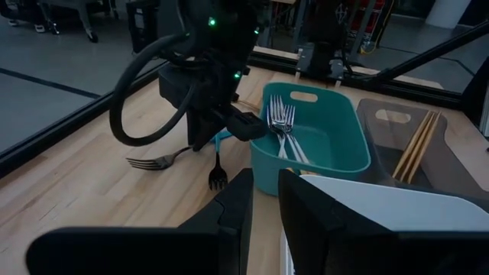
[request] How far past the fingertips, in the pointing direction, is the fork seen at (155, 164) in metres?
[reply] 0.225 m
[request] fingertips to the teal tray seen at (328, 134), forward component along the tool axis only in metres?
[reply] 0.329 m
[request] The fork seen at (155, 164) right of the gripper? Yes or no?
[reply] no
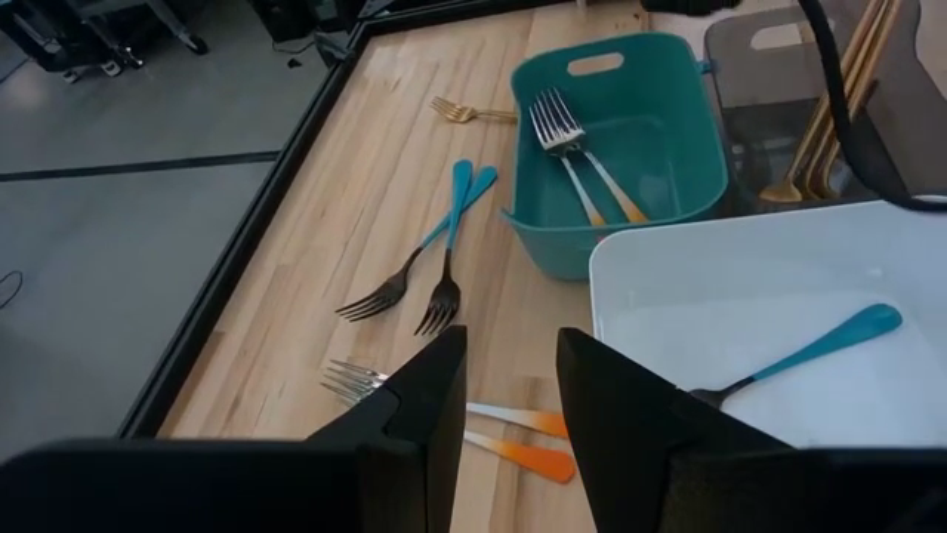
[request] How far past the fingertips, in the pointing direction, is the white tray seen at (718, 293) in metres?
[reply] 0.200 m
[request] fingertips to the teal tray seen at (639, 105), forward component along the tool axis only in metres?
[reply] 0.369 m
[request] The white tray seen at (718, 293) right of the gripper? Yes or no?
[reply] yes
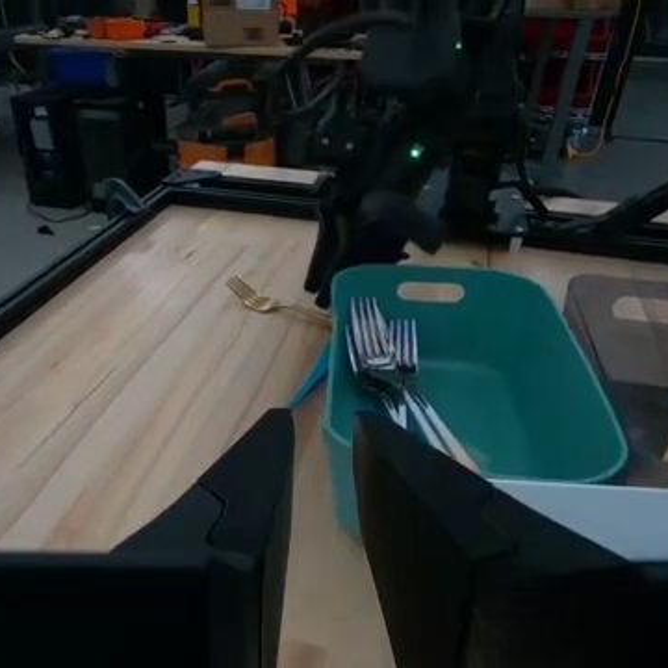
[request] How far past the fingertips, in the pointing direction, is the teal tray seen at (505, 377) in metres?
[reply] 0.314 m
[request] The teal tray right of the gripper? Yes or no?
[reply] yes
